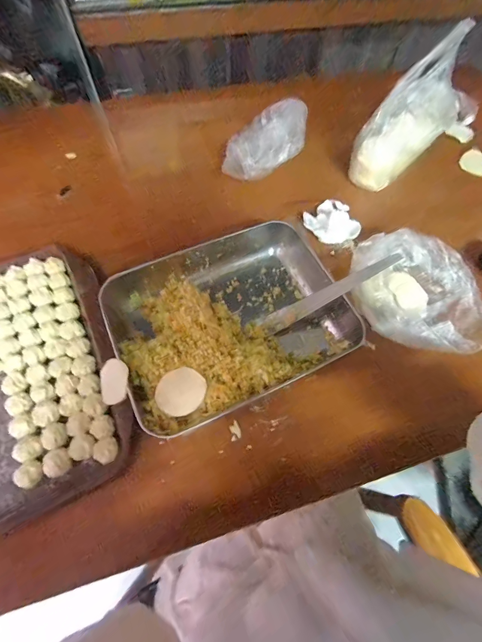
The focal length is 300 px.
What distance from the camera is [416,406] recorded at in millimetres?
332

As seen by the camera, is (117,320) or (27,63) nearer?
(117,320)

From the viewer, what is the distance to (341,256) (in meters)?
0.428

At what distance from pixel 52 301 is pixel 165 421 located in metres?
0.209

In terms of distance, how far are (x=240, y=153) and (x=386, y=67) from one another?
64.2 centimetres

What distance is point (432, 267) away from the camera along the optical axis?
0.395 meters

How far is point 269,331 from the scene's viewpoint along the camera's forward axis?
1.179 ft

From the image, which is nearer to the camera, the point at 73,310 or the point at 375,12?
the point at 73,310

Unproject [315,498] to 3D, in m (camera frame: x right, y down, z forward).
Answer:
(0.078, 0.186, 0.311)

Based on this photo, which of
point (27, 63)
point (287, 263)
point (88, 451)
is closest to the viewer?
point (88, 451)

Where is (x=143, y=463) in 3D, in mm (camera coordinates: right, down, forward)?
(-96, 140, 293)

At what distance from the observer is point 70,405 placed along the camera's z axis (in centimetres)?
30.3

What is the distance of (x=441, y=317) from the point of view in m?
0.381

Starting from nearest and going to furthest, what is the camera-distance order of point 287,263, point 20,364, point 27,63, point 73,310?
point 20,364 < point 73,310 < point 287,263 < point 27,63

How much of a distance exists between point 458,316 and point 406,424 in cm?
16.7

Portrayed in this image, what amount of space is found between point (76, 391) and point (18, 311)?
0.424ft

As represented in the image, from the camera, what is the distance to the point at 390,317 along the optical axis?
13.78 inches

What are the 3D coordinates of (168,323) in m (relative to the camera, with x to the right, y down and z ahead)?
(-0.081, 0.003, 0.332)

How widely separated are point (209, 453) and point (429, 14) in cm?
110.5

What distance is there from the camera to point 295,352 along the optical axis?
1.145 feet

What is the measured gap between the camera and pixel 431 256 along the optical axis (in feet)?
1.285

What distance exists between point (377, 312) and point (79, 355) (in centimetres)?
34.7

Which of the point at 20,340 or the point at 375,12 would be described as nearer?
the point at 20,340
